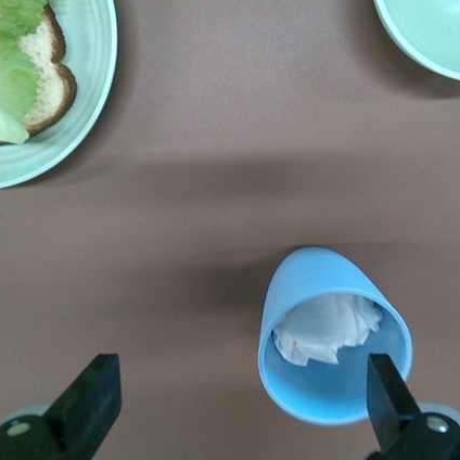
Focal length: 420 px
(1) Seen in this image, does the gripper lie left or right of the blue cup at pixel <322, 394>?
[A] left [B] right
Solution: [A] left
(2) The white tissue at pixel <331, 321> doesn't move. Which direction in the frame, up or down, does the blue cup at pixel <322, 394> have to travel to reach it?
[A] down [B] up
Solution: [B] up
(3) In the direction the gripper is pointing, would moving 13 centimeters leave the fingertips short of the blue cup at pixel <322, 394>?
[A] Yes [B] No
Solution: [B] No
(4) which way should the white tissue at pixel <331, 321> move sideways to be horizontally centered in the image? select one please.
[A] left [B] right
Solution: [A] left
